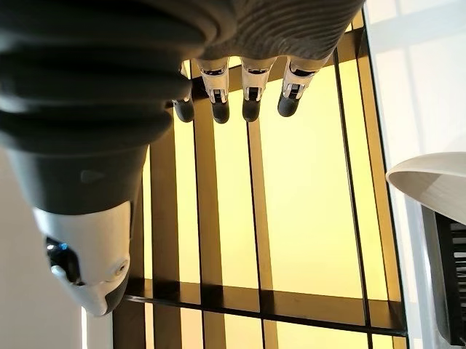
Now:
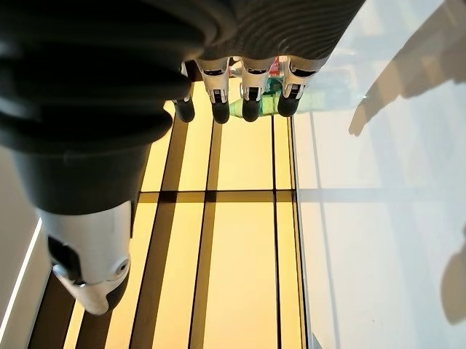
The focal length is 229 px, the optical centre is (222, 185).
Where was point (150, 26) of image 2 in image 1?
on the gripper
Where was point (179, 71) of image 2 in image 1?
on the gripper
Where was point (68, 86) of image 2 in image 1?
on the gripper
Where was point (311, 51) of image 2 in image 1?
on the gripper
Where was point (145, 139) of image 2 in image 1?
on the gripper
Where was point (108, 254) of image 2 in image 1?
on the gripper
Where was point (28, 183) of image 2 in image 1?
on the gripper
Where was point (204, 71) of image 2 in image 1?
on the gripper
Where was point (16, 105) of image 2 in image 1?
on the gripper
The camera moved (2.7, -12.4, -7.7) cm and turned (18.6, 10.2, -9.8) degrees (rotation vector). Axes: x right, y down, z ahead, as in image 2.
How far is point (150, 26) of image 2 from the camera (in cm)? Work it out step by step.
Same point in image 1: it moves with the camera, so can't triangulate
Estimated depth ≈ 5.0 cm
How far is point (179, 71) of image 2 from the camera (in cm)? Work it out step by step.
Same point in image 1: it moves with the camera, so can't triangulate
Estimated depth ≈ 6.5 cm
